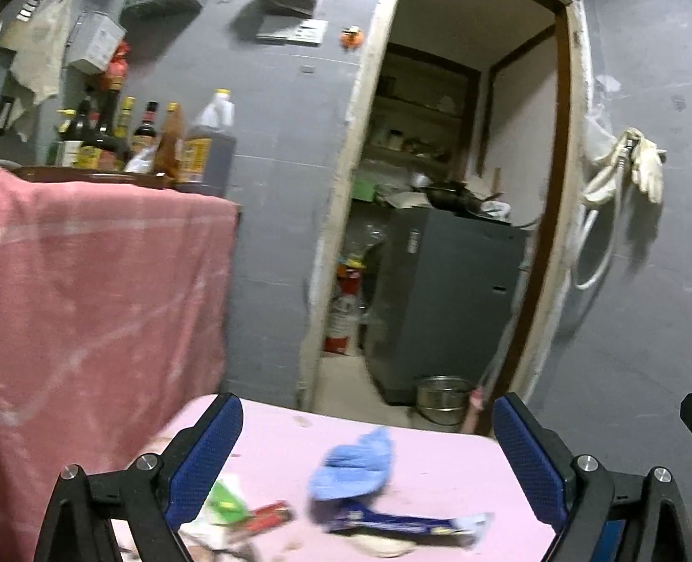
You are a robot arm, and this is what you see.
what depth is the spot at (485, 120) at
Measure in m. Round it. 1.78 m
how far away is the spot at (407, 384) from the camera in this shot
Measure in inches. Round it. 50 in
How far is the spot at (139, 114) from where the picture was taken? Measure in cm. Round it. 63 cm
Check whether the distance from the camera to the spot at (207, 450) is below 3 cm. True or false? False
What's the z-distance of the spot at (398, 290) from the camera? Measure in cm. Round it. 134 cm
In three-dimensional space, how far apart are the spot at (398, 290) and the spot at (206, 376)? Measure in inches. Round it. 37 in
